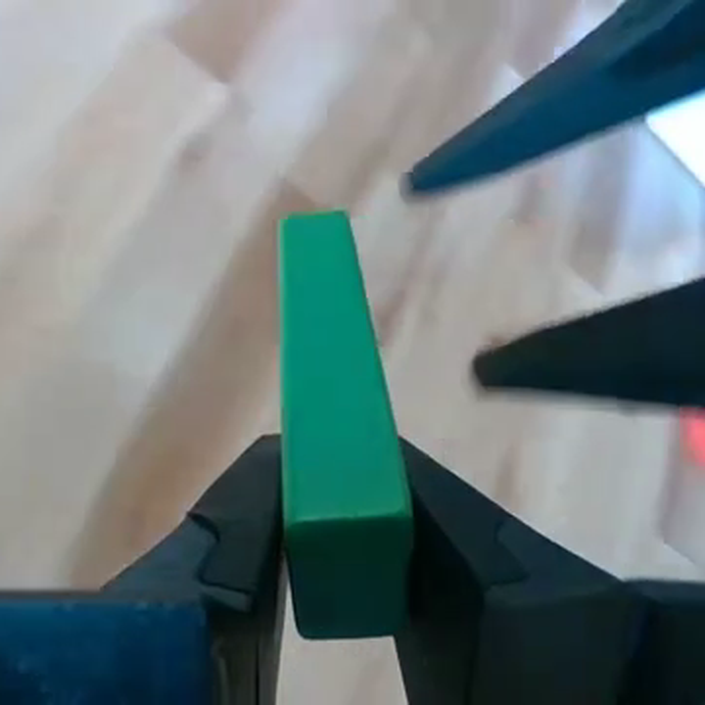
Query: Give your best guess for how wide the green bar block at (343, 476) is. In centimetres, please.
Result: 1.5 cm
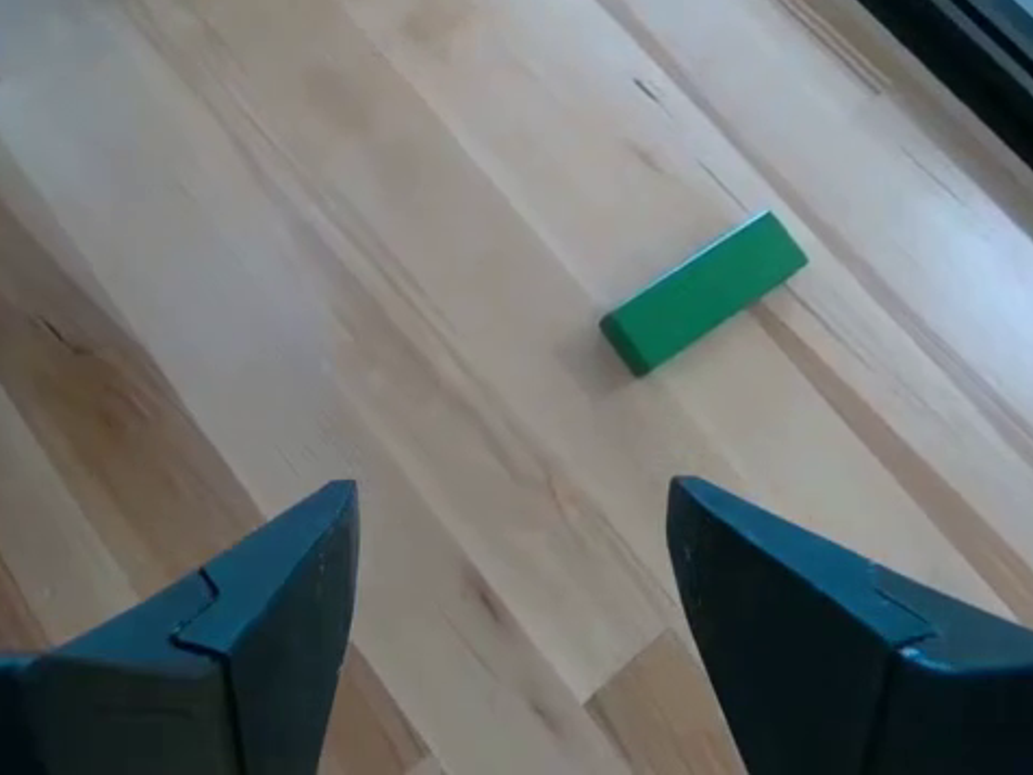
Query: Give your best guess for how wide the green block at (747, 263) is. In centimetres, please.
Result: 2.3 cm
